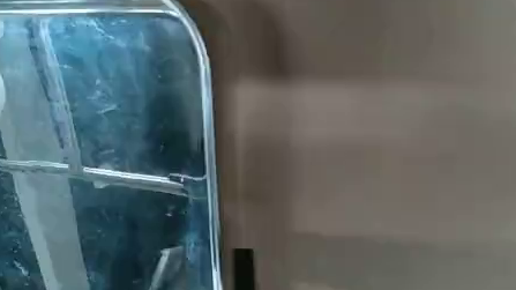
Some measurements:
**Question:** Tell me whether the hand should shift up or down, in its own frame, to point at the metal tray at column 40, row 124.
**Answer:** up

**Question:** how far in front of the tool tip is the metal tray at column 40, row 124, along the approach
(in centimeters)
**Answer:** 4.5 cm

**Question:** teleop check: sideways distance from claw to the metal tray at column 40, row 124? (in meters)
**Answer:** left by 0.077 m

